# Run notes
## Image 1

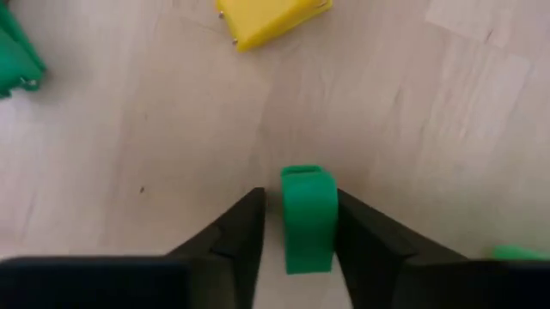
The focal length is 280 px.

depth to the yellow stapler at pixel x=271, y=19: 8.6 centimetres
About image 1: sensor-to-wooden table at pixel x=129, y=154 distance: 9.8 centimetres
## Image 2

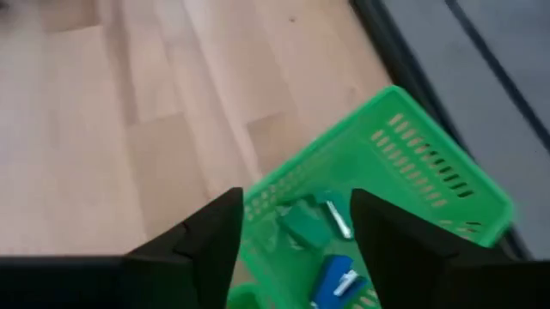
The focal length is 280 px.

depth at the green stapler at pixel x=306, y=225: 19.9 centimetres
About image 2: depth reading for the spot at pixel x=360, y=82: 25.7 centimetres
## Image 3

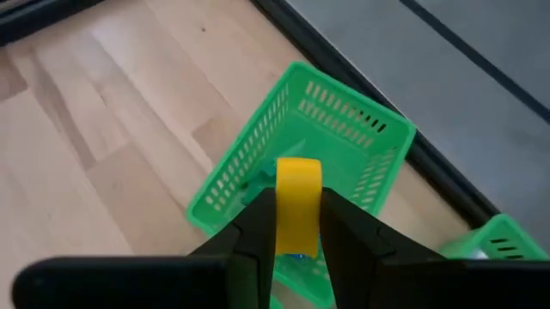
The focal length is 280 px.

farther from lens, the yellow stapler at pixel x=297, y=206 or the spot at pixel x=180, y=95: the spot at pixel x=180, y=95
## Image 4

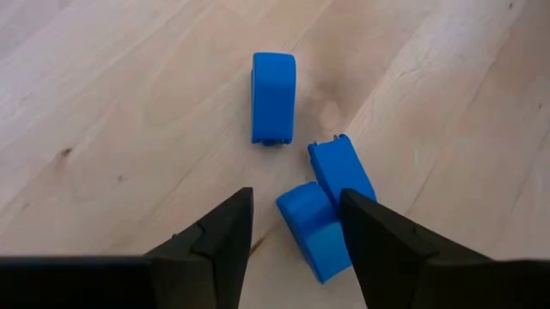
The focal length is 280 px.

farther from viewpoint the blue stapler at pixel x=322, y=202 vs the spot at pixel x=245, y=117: the spot at pixel x=245, y=117
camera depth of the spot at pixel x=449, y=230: 13.6 centimetres
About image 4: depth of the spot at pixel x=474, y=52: 15.9 centimetres
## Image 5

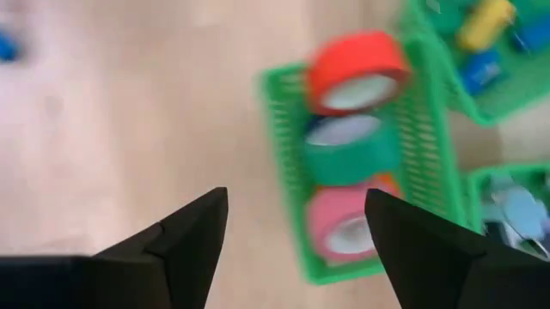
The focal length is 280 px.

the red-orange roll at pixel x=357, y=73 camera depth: 15.8 centimetres
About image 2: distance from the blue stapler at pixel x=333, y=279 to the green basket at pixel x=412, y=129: 11.8 centimetres
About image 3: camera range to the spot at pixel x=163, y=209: 23.7 centimetres
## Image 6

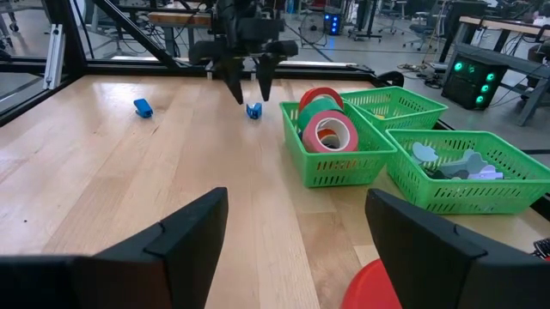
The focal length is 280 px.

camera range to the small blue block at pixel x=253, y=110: 49.7 centimetres
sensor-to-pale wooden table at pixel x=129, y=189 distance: 32.0 centimetres
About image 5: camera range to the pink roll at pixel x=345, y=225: 18.7 centimetres
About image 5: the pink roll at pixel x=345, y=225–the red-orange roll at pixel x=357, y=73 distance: 9.8 centimetres
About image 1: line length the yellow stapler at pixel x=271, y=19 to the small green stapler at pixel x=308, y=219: 6.3 centimetres
